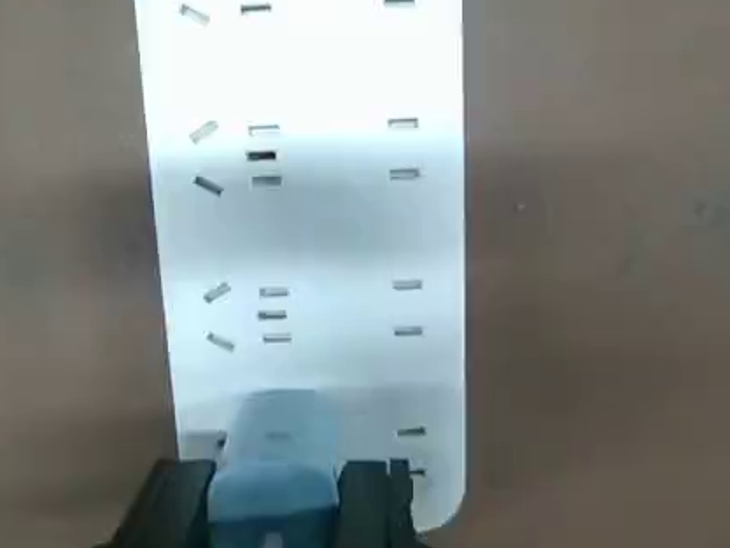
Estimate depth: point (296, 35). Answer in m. Approx. 0.162 metres.
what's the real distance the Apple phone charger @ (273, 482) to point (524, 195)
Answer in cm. Approx. 11.3 centimetres.
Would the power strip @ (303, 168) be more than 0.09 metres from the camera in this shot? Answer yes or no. Yes.
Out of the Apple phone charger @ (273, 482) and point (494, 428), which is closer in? The Apple phone charger @ (273, 482).
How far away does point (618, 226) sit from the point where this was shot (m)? Approx. 0.202 metres.
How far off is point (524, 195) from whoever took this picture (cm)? Approx. 19.8 centimetres.
